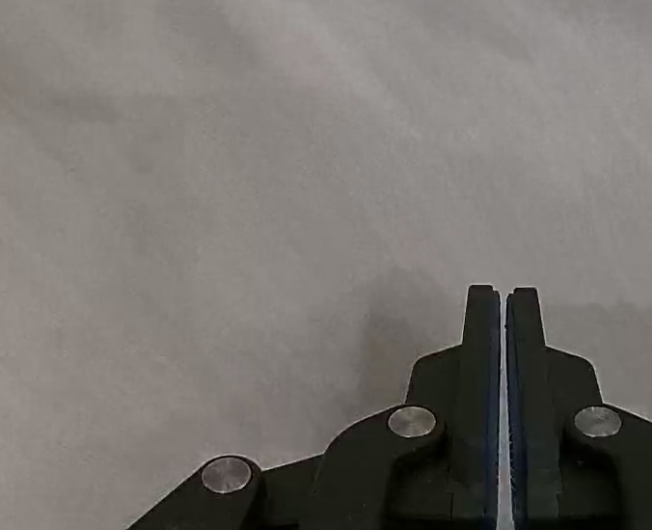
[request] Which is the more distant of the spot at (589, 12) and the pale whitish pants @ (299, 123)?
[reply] the spot at (589, 12)
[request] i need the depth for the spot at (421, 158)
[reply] 6.9 in
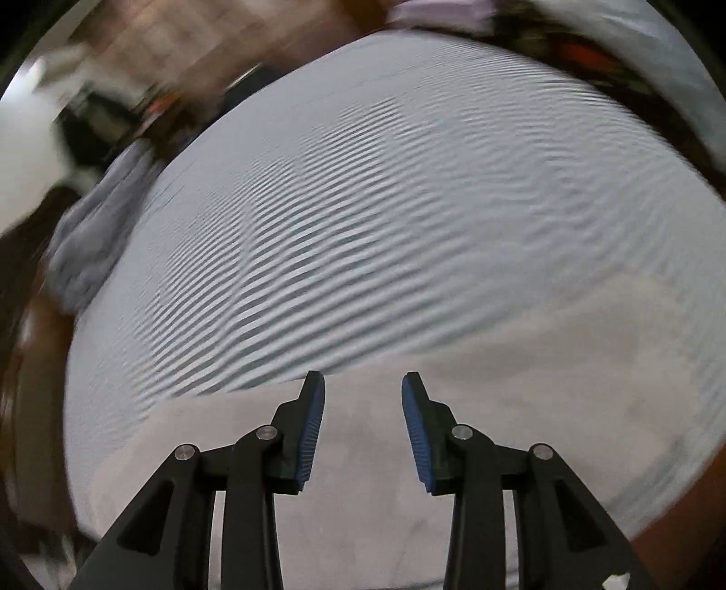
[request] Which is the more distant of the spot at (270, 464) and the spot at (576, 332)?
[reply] the spot at (576, 332)
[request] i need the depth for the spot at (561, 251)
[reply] 6.8 in
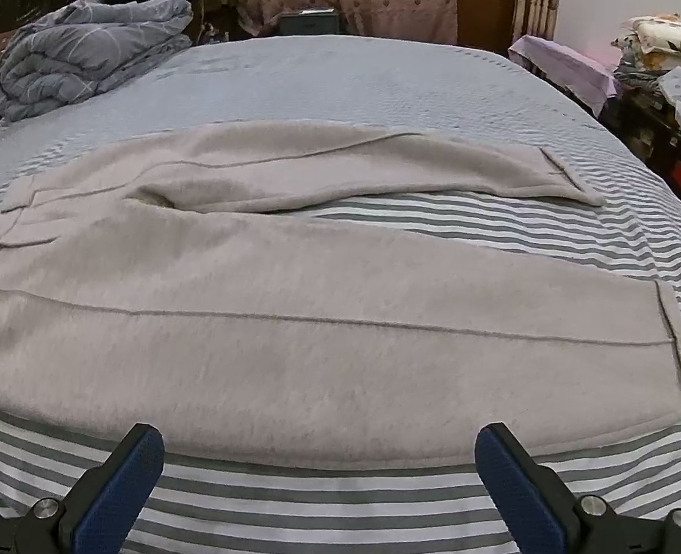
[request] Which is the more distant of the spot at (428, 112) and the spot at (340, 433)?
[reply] the spot at (428, 112)
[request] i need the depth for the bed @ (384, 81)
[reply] 28.8 in
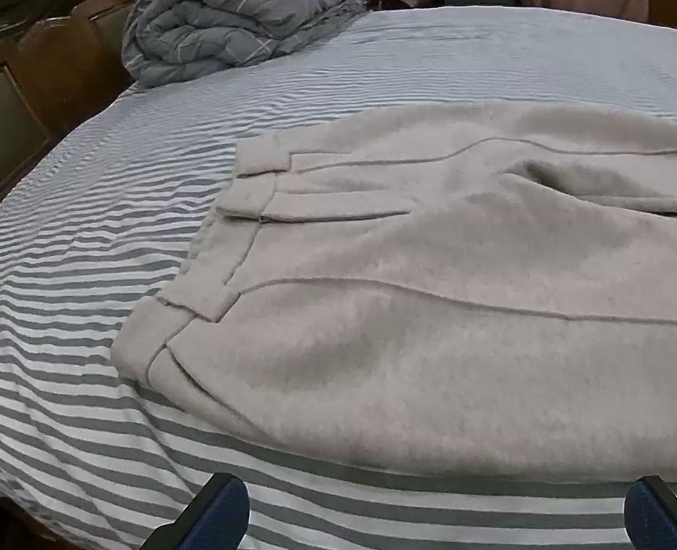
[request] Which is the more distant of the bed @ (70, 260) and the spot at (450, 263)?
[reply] the bed @ (70, 260)
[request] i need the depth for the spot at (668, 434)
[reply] 6.9 in
